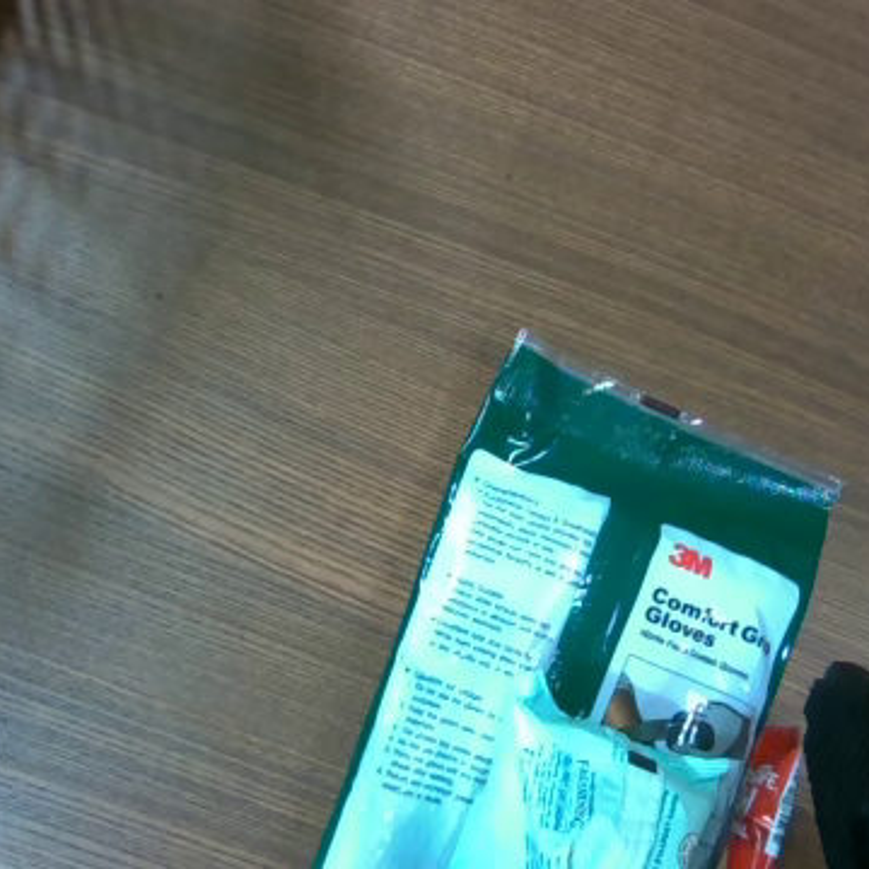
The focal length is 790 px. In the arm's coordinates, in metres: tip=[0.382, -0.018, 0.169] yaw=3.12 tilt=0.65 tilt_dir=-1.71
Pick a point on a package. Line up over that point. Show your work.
Package: pixel (621, 566)
Where the gripper would land: (350, 633)
Gap right in the picture ≈ 0.093 m
Gap up in the picture ≈ 0.024 m
Picture right, in the arm's axes = (cos(yaw), sin(yaw)) = (cos(3.12), sin(3.12)) = (-1.000, 0.022)
Picture up, in the arm's axes = (-sin(yaw), cos(yaw)) = (-0.022, -1.000)
Move = gap right × picture right + gap up × picture up = 0.093 × (-1.000, 0.022) + 0.024 × (-0.022, -1.000) = (-0.094, -0.022) m
Goal = tip + move = (0.382, -0.018) + (-0.094, -0.022) = (0.288, -0.040) m
Distance to move = √((-0.094)² + (-0.022)²) = 0.097 m
Lined up before the move (within 0.02 m)? 0.097 ≥ 0.02, so no
